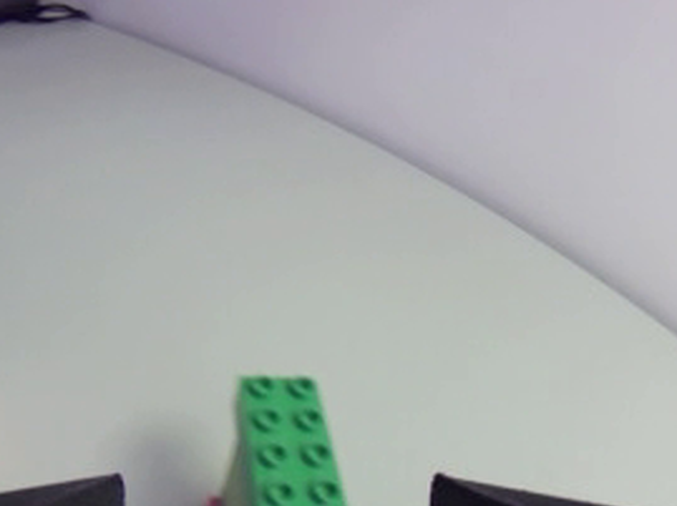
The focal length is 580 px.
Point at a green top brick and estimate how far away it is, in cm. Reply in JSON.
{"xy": [298, 504], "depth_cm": 18.6}
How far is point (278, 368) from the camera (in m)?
0.375
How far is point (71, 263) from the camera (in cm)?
40.7
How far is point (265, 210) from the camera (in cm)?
51.5
